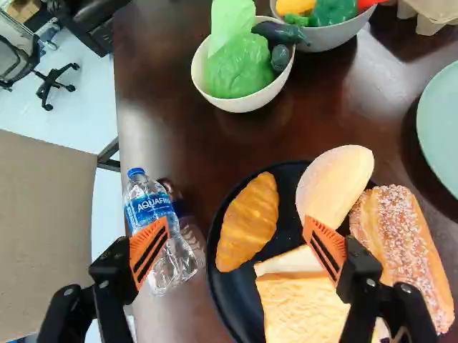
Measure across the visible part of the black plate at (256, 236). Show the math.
True size: about 22.7 cm
Edge pixels: (223, 320), (286, 162)
Apparent size = sqrt((286 - 223)^2 + (320 - 162)^2) = 170 px
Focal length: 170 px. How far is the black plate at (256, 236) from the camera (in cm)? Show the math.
Depth = focal length * true size / apparent size = 170 * 22.7 / 170 = 22.7 cm
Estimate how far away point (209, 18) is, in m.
0.410
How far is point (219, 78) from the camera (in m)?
0.243
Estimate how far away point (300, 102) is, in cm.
28.2
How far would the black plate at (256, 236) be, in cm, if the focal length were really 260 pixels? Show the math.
Depth = focal length * true size / apparent size = 260 * 22.7 / 170 = 34.7 cm
